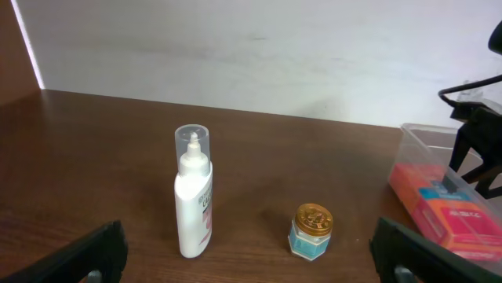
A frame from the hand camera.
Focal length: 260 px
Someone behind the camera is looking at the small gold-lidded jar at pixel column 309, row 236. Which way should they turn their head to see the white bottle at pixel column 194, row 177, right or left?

left

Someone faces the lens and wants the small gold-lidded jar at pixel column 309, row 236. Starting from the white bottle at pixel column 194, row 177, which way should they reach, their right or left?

left

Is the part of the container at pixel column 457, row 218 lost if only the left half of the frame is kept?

yes

